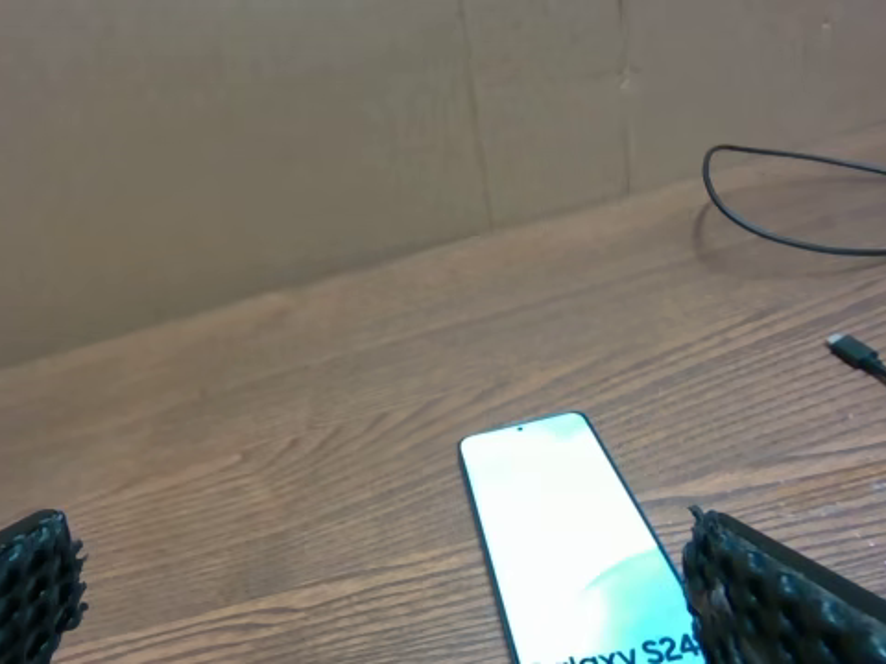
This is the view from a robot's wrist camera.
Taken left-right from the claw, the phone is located 3.7 in right.
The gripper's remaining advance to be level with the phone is 4.6 in.
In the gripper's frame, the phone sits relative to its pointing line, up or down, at 5.3 in down.
